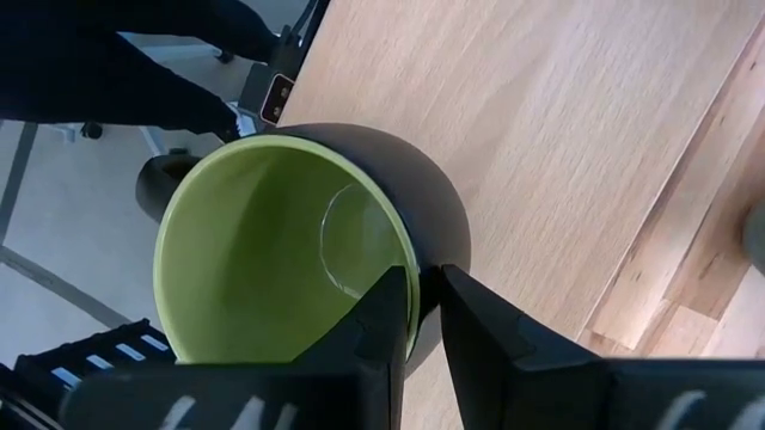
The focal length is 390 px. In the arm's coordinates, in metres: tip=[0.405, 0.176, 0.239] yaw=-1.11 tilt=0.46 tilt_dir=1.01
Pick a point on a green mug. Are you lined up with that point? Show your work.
Green mug: pixel (317, 204)
Going straight down, the gripper lands at: (427, 281)
Gap right in the image ≈ -0.052 m
Gap up in the image ≈ 0.025 m
Image right, in the arm's axes = (cos(yaw), sin(yaw)) = (cos(-1.11), sin(-1.11)) = (0.445, -0.896)
Image up, in the arm's axes = (-sin(yaw), cos(yaw)) = (0.896, 0.445)
Move = gap right · image right + gap up · image up = -0.052 · (0.445, -0.896) + 0.025 · (0.896, 0.445) = (-0.001, 0.058) m
Target = tip + move = (0.405, 0.176) + (-0.001, 0.058) = (0.404, 0.234) m
Length of the move = √((-0.001)² + 0.058²) = 0.058 m
Lined up (within 0.02 m)? 0.058 ≥ 0.02, so no
